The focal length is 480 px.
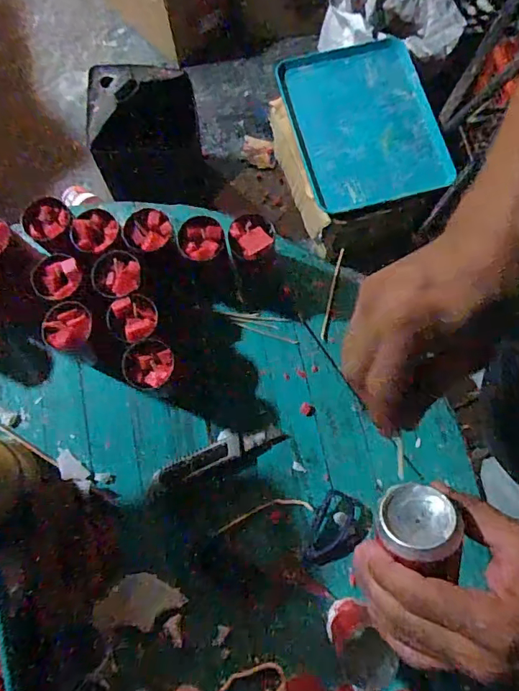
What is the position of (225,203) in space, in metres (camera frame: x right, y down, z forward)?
(-0.105, -0.438, 1.466)

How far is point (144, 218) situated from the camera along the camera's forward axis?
0.527m

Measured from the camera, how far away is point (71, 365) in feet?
1.942

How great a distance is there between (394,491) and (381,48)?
130.7 cm

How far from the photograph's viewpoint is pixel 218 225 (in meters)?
0.526

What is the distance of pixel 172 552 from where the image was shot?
543mm

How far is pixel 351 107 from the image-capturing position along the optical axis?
120.4 cm

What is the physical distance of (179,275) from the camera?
0.592 m

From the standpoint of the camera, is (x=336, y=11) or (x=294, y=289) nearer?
(x=294, y=289)

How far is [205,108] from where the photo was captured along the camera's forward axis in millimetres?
1478

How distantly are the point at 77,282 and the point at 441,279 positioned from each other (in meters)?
0.395

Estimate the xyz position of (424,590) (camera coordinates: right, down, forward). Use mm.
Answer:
(91, 135, 261)

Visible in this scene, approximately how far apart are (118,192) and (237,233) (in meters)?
1.099

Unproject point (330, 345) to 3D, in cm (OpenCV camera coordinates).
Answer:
(8.9, 0.0, 59.4)

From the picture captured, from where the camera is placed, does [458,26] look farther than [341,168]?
Yes

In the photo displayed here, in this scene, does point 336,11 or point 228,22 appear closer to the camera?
point 336,11

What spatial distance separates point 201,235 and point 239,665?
469 mm

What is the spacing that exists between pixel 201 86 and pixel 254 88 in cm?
16.3

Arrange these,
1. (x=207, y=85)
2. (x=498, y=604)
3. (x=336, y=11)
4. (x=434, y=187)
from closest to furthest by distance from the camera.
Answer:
(x=498, y=604)
(x=434, y=187)
(x=336, y=11)
(x=207, y=85)

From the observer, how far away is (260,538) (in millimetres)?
545

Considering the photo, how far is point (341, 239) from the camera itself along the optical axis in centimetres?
118.5

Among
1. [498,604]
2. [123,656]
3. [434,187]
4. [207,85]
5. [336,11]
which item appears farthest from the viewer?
[207,85]

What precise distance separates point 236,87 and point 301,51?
13.59 inches
